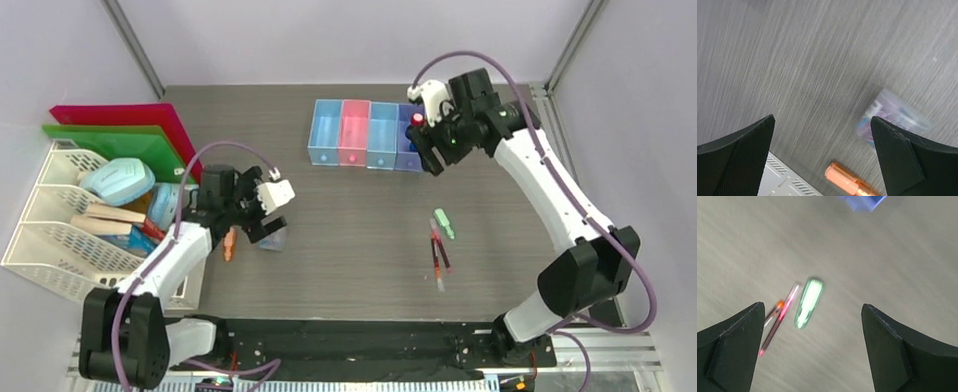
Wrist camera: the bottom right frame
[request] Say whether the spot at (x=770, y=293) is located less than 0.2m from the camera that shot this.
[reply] No.
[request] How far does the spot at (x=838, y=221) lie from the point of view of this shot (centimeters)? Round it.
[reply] 33cm.
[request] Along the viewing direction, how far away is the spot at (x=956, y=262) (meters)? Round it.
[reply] 0.37m.
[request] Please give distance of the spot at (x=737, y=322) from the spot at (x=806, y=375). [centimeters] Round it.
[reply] 33cm.
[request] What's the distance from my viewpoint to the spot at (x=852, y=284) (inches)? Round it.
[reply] 14in.
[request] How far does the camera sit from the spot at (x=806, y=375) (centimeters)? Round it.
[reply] 41cm.
